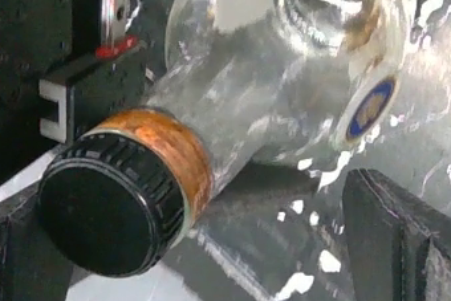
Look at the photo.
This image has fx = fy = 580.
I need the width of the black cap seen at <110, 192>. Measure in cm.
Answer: 3.0
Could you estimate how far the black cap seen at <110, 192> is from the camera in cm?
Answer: 11.8
